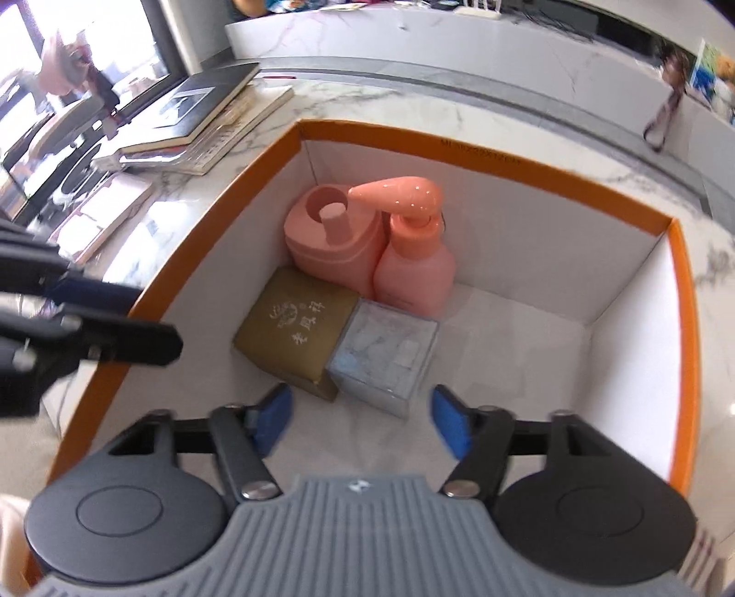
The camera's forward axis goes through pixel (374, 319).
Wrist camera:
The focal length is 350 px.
Relative to the camera, what is the 3D location of the bottle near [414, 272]? Give three values in mm along the axes x right, y down, z forward.
28, -20, 179
